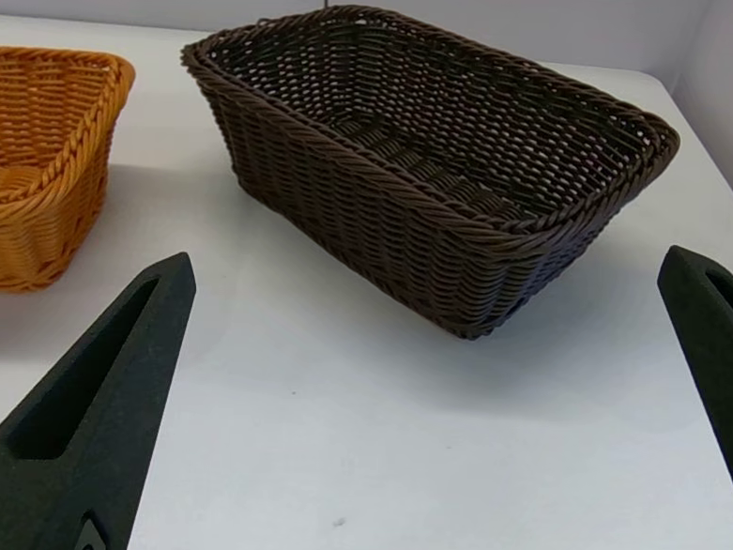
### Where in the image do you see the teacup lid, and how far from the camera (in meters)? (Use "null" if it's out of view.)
null

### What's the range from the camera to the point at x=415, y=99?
It's about 0.491 meters away.

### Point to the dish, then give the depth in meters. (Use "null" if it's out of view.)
null

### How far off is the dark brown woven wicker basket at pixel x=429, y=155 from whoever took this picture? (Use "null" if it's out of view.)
The depth is 0.496 meters.

